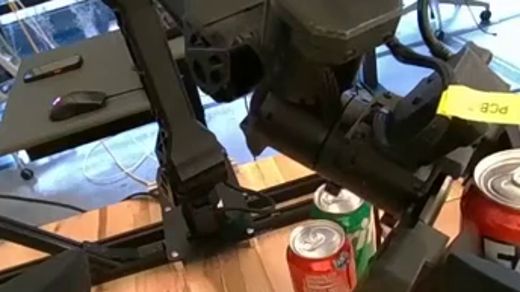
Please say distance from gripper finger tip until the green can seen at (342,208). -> 406 millimeters
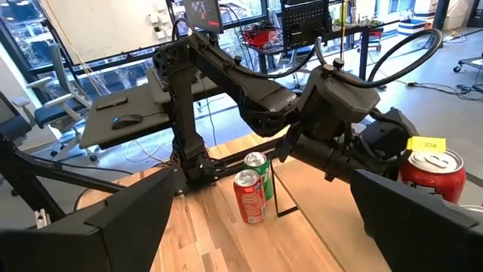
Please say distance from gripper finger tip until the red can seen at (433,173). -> 257 millimeters
